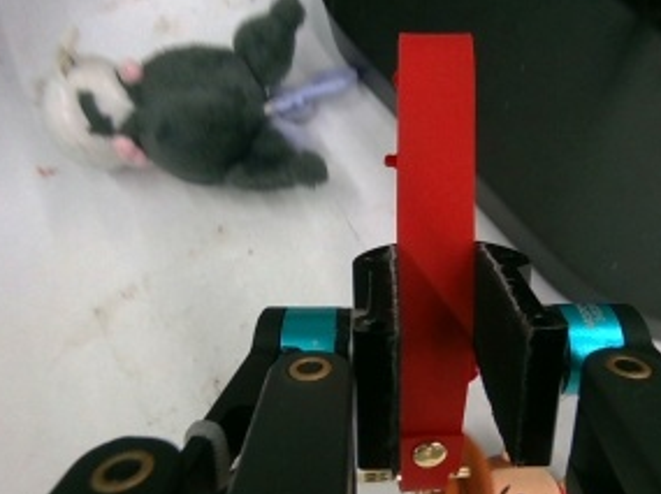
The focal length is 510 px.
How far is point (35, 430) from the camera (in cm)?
22.6
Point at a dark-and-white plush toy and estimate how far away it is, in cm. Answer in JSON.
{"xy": [175, 112], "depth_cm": 21.0}
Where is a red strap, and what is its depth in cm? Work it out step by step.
Pixel: (434, 163)
Opposite edges: (433, 35), (433, 488)
Size in the image = 488 − 35 = 453 px
Actual size ≈ 9.4 cm
Depth = focal length × actual size ÷ size in the image = 510 × 9.4 ÷ 453 = 10.6 cm
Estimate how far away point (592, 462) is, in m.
0.068
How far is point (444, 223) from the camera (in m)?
0.101
